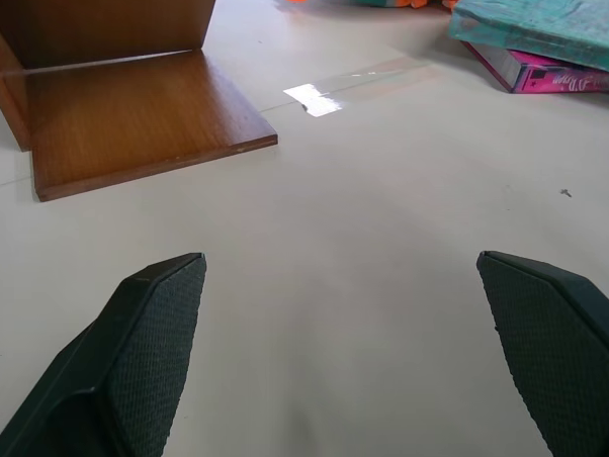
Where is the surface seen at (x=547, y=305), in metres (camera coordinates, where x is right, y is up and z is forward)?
(0.046, -0.015, 0.074)

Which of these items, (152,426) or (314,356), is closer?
(152,426)

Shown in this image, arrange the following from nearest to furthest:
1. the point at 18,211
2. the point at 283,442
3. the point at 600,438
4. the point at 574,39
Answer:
the point at 600,438, the point at 283,442, the point at 18,211, the point at 574,39

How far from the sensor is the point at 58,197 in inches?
8.77

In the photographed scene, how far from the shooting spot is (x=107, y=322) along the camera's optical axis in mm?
65

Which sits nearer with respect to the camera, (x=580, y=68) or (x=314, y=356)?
(x=314, y=356)

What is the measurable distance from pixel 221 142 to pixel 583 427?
0.238 m

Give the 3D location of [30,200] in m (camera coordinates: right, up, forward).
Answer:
(-0.153, 0.016, 0.221)

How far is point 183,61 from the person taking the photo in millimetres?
340

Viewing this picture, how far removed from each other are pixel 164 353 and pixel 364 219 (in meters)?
0.162

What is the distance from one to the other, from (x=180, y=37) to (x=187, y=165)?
0.505 ft

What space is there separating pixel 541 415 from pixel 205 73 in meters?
0.325

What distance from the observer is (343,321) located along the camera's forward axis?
6.59 inches

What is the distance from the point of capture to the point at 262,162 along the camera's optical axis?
0.853 feet

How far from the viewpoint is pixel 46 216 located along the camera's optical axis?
213 millimetres

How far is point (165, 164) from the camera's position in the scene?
0.794ft

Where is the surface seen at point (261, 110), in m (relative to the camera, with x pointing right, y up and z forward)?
(-0.033, 0.090, 0.307)

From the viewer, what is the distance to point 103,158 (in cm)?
23.9

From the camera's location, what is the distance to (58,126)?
0.259 metres

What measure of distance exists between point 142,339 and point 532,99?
0.391 metres

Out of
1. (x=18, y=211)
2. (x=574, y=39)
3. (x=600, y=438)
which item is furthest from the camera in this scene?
(x=574, y=39)

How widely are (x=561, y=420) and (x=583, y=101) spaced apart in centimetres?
38.1

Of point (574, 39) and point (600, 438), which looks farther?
point (574, 39)
